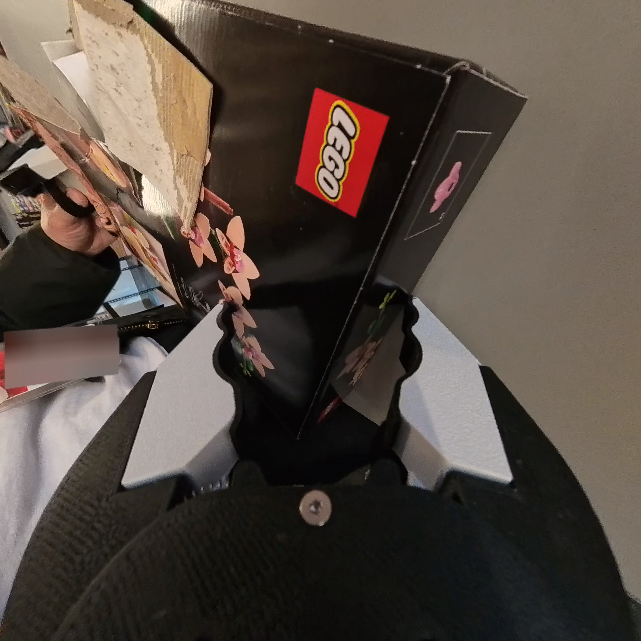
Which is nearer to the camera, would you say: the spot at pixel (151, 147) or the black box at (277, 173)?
black box at (277, 173)
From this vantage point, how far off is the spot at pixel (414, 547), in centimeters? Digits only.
4.5
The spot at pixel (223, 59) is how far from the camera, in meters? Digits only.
0.088
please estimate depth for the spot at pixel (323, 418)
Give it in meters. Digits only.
0.170
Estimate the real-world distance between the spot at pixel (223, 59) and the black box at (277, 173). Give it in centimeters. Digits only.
3.9
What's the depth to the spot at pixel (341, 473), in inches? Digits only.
8.5
